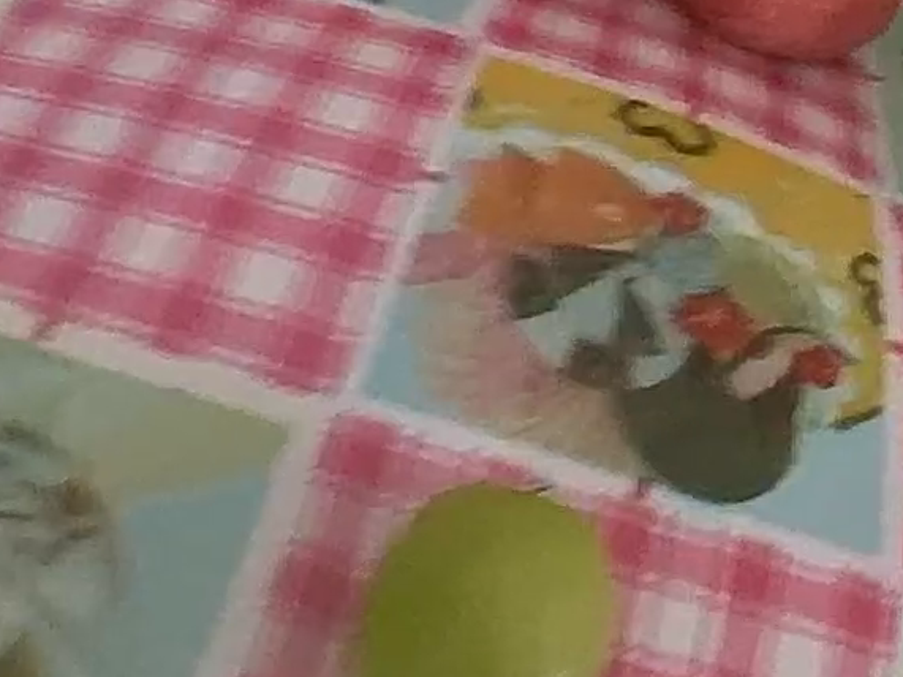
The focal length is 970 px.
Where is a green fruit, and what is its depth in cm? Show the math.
Position in the image: (483, 661)
Opposite edges: (358, 613), (605, 675)
Size in pixels = sqrt((605 - 358)**2 + (675 - 613)**2) = 255 px
Physical size ~ 3.8 cm
Distance = focal length * physical size / size in pixels = 970 * 3.8 / 255 = 14.5 cm
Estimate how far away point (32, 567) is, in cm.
16.6
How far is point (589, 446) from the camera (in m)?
0.185
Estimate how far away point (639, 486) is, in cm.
18.2
